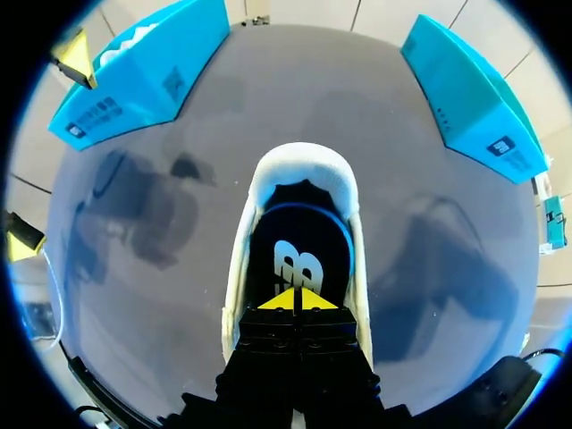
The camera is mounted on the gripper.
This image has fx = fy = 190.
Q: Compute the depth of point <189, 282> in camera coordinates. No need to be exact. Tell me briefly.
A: Approximately 7 inches.
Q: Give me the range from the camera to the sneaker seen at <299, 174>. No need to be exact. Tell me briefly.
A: Depth: 3 inches.
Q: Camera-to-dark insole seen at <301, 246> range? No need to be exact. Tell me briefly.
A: Depth: 4 inches.
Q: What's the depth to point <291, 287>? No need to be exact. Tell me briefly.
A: Close to 4 inches.
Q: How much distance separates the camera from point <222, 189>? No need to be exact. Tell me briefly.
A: Roughly 7 inches from the viewpoint.
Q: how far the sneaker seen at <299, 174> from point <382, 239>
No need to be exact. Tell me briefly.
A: 6 inches or so.
